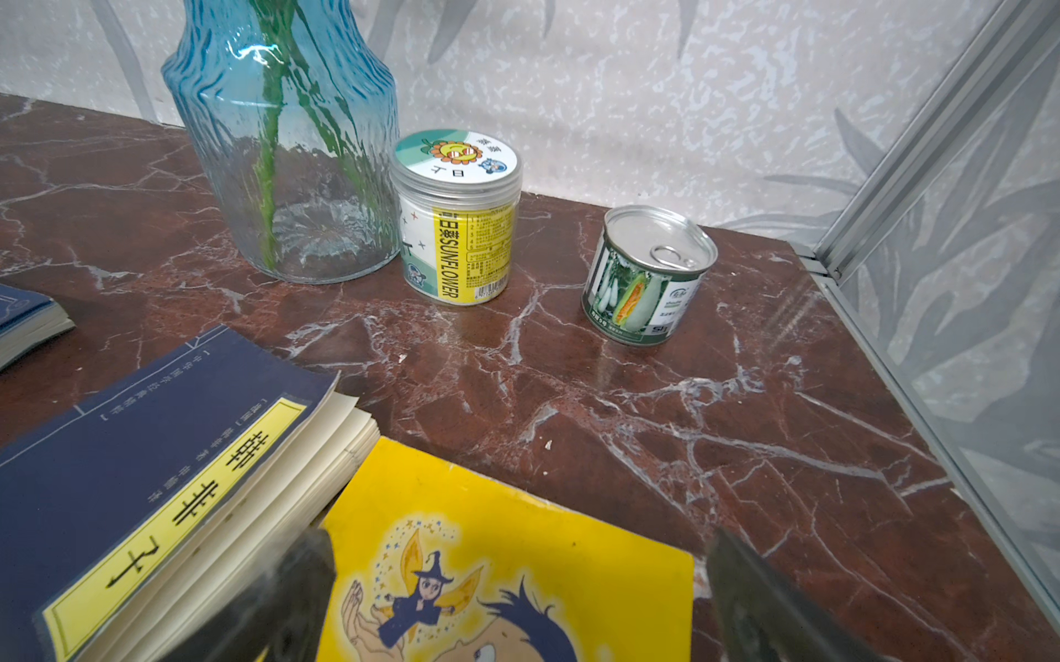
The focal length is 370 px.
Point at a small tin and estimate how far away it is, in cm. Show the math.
Position in the image: (647, 276)
Opposite edges: (630, 345), (668, 211)
Apparent size = √((668 − 630)² + (345 − 211)²) = 139 px
Real size ≈ 9.4 cm
Depth = focal length × real size ÷ apparent size = 370 × 9.4 ÷ 139 = 25.0 cm
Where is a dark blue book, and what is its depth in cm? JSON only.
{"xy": [143, 459], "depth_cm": 16.2}
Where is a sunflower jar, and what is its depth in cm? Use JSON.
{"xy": [459, 217], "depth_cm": 22.6}
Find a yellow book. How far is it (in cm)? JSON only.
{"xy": [574, 532], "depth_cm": 15.7}
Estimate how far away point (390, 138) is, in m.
0.250
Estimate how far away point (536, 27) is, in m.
0.343
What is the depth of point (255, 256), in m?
0.257
